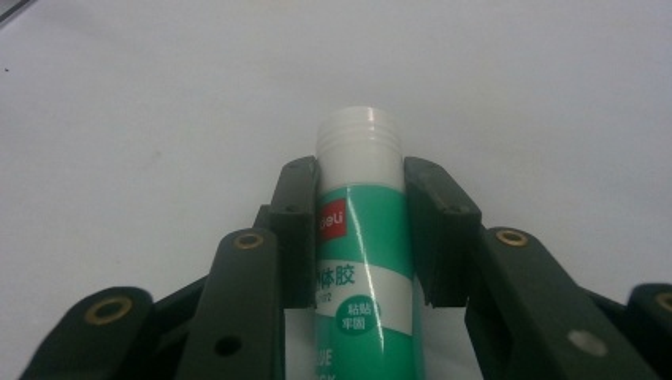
Q: What is the depth value of the spot at <148, 102> in centimetres?
A: The spot at <148, 102> sits about 13.2 centimetres away.
Q: What is the depth value of the spot at <414, 315> in centimetres?
A: The spot at <414, 315> sits about 7.4 centimetres away.
Q: What is the depth value of the spot at <549, 127> in centimetres?
A: The spot at <549, 127> sits about 13.0 centimetres away.
Q: What is the depth value of the spot at <192, 30> in centimetres?
A: The spot at <192, 30> sits about 15.2 centimetres away.
